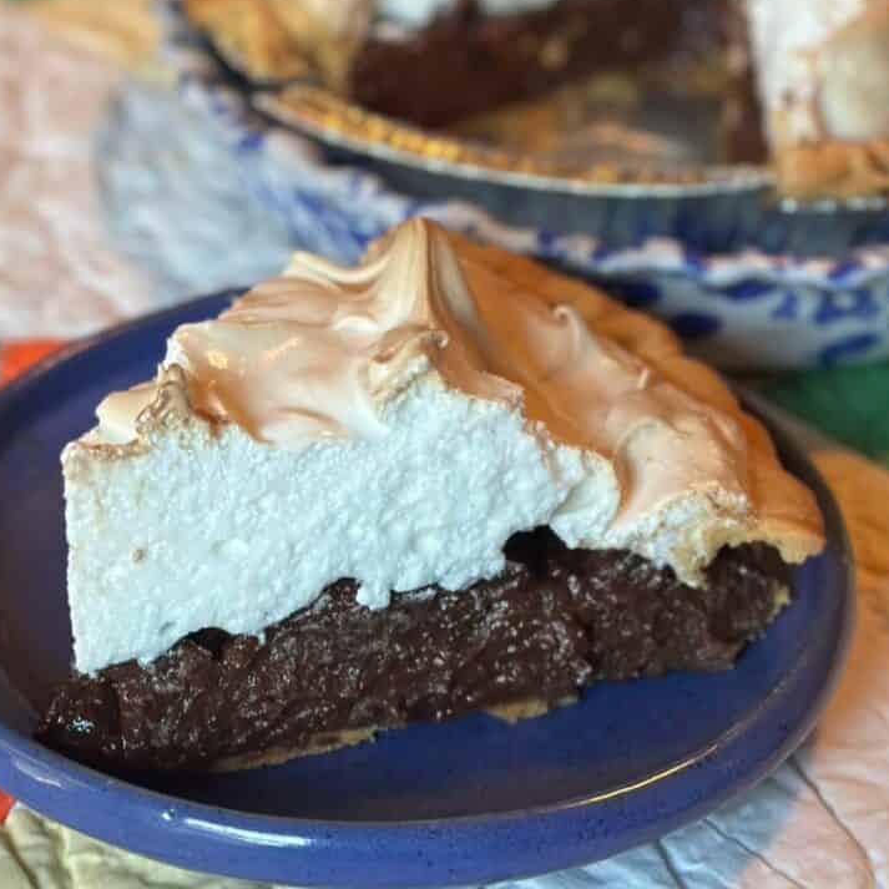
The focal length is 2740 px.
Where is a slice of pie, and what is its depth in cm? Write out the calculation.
Pixel: (409, 514)
Edges: (71, 577), (767, 444)
Size in pixels = √((767 − 71)² + (577 − 444)²) = 709 px
Real size ≈ 12.0 cm
Distance from the camera = focal length × real size ÷ size in pixels = 2740 × 12.0 ÷ 709 = 46.4 cm
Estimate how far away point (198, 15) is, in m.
0.637
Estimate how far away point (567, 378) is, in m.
0.485
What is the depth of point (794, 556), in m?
0.473
